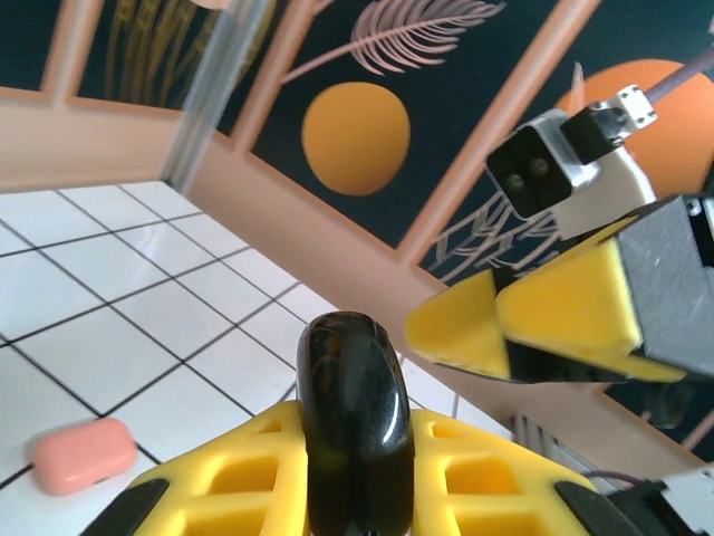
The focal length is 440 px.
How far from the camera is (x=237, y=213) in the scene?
2.618 feet

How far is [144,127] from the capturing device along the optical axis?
687mm

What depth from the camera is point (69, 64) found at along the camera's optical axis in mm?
517

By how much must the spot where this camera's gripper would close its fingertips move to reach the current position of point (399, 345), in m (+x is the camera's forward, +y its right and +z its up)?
(0.659, 0.075, -0.094)

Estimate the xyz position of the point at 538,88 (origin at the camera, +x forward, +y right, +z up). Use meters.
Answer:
(0.614, 0.257, 0.255)

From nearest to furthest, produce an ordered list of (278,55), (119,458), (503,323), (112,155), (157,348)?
(503,323) < (119,458) < (157,348) < (112,155) < (278,55)

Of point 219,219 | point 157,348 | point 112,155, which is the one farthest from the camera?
point 219,219

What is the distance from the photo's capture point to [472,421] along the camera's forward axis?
0.63 m

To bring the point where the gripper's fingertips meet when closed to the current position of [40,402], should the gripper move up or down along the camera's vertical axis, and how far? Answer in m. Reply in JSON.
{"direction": "down", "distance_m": 0.065}

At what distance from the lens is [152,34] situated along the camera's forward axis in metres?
0.59

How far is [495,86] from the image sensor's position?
630 mm

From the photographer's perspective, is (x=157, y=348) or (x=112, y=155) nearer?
(x=157, y=348)

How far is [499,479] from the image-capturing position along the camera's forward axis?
0.211 ft

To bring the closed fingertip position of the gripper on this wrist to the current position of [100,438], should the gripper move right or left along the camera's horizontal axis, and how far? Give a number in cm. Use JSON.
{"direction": "left", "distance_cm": 18.4}

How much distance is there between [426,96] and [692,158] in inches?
14.48

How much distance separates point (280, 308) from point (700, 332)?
0.53m

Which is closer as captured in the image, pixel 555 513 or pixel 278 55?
pixel 555 513

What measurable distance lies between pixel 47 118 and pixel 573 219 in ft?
1.96

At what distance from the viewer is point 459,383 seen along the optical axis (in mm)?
748

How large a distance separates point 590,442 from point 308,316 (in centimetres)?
50.3

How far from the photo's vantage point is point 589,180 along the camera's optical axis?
0.21m

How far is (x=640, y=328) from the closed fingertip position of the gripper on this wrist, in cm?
8.8

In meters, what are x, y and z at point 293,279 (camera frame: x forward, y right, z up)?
(0.703, -0.097, -0.015)

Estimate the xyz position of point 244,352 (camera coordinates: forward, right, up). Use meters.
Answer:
(0.499, -0.124, -0.092)

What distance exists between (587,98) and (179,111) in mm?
629

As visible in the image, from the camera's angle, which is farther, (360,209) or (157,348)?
(360,209)

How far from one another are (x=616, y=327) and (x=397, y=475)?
0.09m
